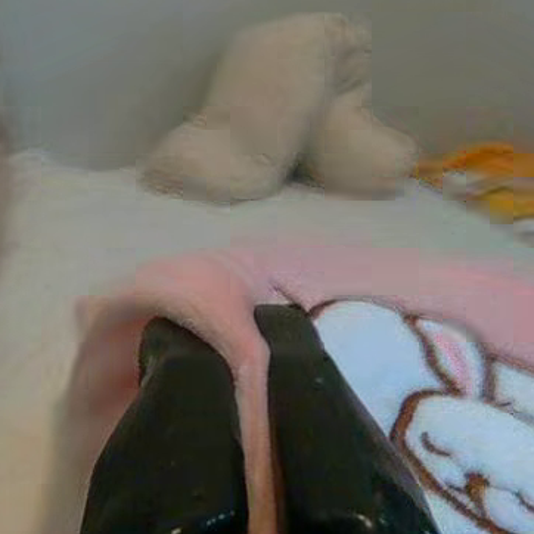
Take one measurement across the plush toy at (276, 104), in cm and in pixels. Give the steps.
Real span ≈ 28.6 cm
Edges: (272, 20), (281, 187)
Span in pixels = √((281 − 272)² + (187 − 20)²) = 167 px
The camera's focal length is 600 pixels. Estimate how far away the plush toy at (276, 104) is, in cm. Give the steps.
Distance from the camera = focal length × real span / span in pixels = 600 × 28.6 / 167 = 102.8 cm
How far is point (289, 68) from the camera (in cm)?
100.1
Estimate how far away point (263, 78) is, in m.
1.01
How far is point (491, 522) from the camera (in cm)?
10.6
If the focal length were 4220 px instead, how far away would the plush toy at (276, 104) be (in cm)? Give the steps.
Distance from the camera = focal length × real span / span in pixels = 4220 × 28.6 / 167 = 722.7 cm
